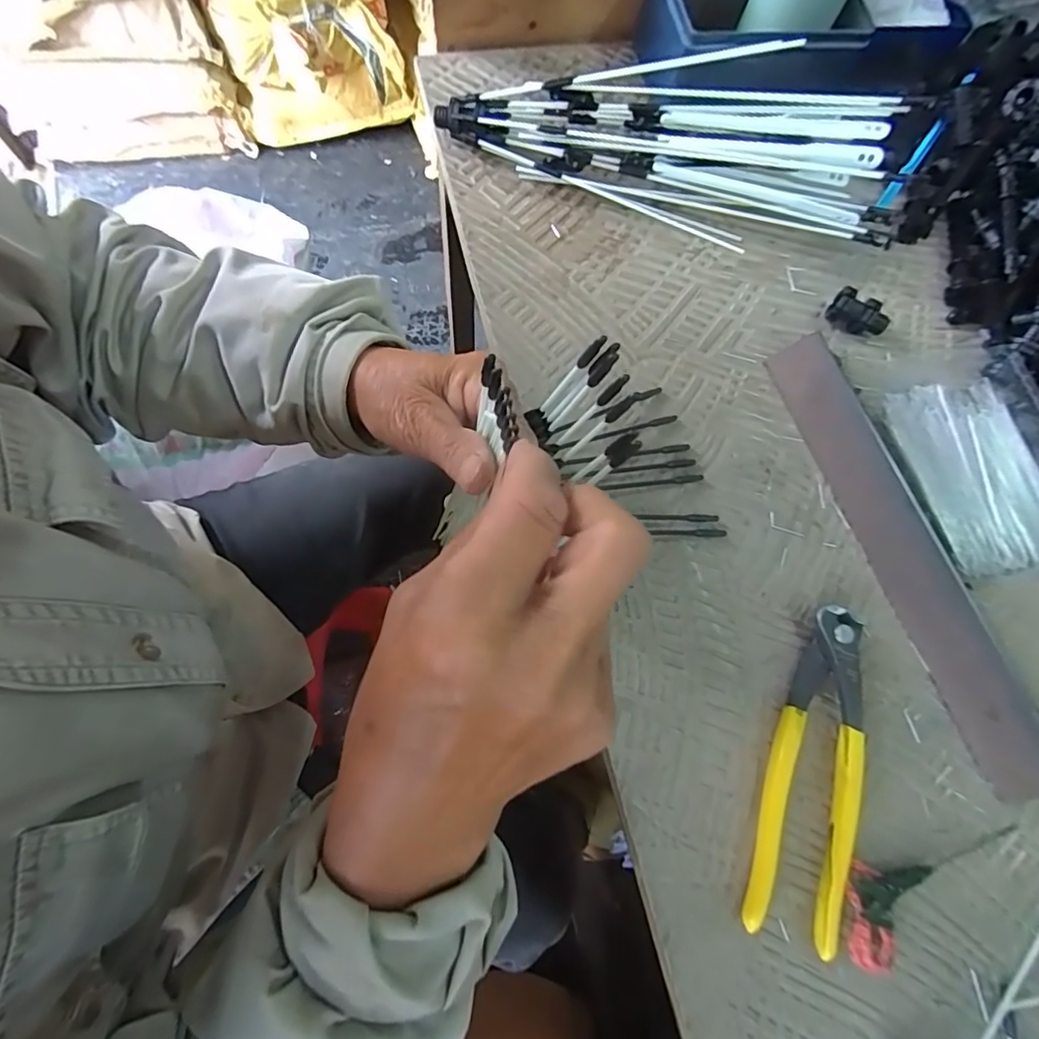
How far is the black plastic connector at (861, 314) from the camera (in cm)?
37.0
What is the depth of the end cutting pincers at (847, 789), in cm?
28.7
